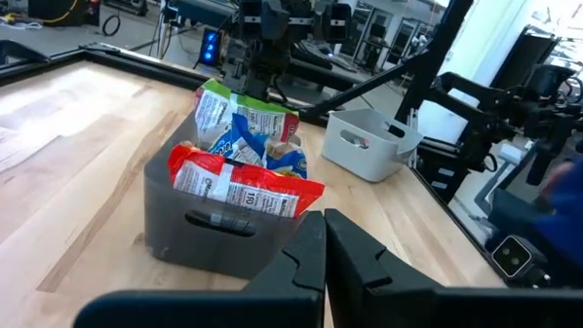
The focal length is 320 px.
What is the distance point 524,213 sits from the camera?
159.7cm

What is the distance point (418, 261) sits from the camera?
0.392 metres

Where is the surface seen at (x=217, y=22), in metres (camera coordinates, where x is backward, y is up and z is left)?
(-1.117, 0.499, 0.260)

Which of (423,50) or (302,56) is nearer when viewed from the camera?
(423,50)

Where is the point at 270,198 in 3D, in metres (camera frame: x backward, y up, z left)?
(-0.233, -0.025, 0.015)

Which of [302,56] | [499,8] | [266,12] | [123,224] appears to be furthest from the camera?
[499,8]

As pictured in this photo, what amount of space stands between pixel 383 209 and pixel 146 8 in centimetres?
558.3

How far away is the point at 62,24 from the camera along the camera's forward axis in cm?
383.2

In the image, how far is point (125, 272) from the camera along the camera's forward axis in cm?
25.1

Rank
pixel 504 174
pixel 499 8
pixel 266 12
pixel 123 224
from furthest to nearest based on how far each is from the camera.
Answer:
1. pixel 499 8
2. pixel 504 174
3. pixel 266 12
4. pixel 123 224

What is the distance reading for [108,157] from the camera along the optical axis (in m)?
0.383

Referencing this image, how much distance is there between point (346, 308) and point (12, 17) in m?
4.969

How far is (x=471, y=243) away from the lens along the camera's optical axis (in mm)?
479

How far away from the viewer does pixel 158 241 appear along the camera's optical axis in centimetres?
25.8

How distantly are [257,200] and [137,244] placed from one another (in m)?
0.130

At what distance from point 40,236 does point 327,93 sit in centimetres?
109.9

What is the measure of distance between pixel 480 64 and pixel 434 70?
3.942 metres

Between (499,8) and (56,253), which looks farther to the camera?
(499,8)

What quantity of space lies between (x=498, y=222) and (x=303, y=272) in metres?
1.811

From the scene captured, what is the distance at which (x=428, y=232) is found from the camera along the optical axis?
0.467 meters

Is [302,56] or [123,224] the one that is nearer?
[123,224]

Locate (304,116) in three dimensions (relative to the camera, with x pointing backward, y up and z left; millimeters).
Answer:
(-749, 113, -31)

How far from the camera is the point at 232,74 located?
71.8 cm
